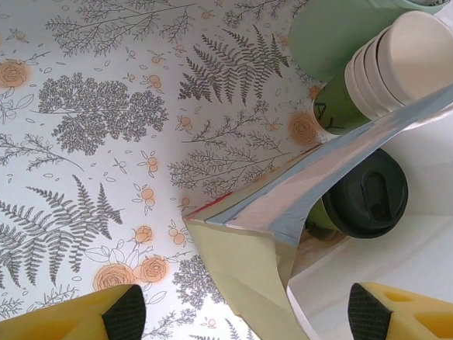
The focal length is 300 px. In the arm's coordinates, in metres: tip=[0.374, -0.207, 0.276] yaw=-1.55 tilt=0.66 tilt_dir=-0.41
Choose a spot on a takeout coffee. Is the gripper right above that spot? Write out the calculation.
Takeout coffee: at (368, 194)
Going straight down, the gripper lands at: (174, 249)
Offset right in the image: about 0.156 m
Offset up in the image: about 0.050 m
Image right, in the arm's axes = (cos(yaw), sin(yaw)) = (cos(-1.55), sin(-1.55)) = (0.021, -1.000)
Image up, in the arm's axes = (-sin(yaw), cos(yaw)) = (1.000, 0.021)
Move = offset right * image right + offset up * image up = 0.156 * (0.021, -1.000) + 0.050 * (1.000, 0.021) = (0.053, -0.155) m
Target = tip + move = (0.374, -0.207) + (0.053, -0.155) = (0.427, -0.362) m
Length of the move = sqrt(0.053^2 + (-0.155)^2) = 0.164 m
Lined up (within 0.02 m)? 0.164 >= 0.02, so no
